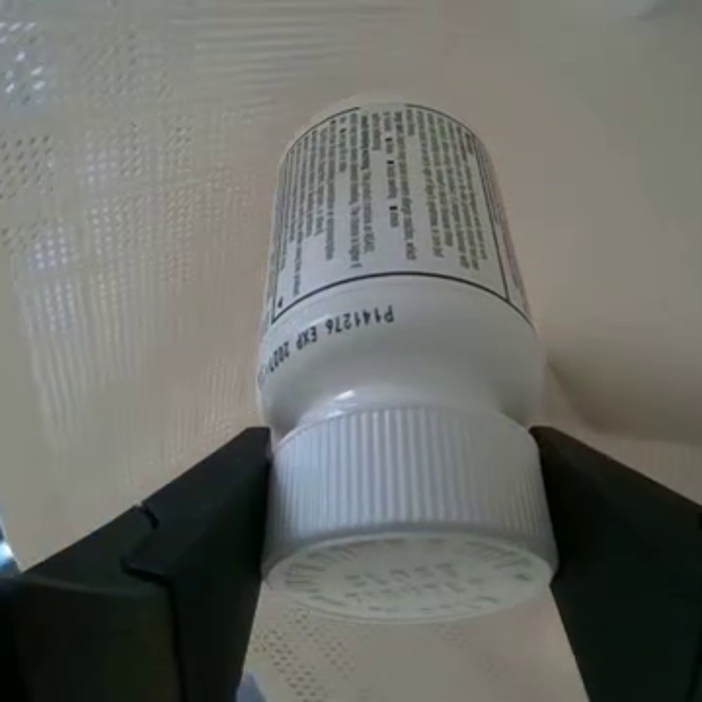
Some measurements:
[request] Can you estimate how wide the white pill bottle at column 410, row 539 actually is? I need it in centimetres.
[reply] ~4.6 centimetres
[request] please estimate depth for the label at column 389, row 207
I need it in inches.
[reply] ~4.1 inches
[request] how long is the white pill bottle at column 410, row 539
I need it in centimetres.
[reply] ~9.3 centimetres
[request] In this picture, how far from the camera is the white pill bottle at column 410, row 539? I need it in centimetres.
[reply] ~7.7 centimetres
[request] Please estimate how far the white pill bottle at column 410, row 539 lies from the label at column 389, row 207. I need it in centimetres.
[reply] ~5.5 centimetres
